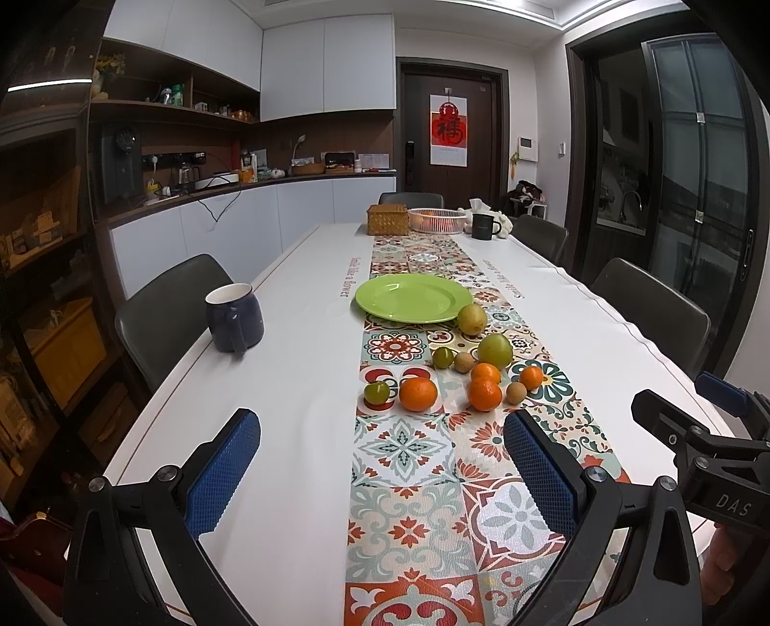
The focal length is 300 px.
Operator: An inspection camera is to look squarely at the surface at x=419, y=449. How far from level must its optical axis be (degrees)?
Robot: 90
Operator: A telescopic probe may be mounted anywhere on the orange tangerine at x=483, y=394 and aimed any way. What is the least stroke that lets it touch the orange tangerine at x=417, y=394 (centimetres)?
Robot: 3.5
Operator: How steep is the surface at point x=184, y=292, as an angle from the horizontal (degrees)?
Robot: 55
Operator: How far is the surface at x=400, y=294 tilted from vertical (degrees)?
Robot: 85
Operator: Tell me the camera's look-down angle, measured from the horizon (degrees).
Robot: 27
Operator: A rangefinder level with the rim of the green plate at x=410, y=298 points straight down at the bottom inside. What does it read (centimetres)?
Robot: 1.6
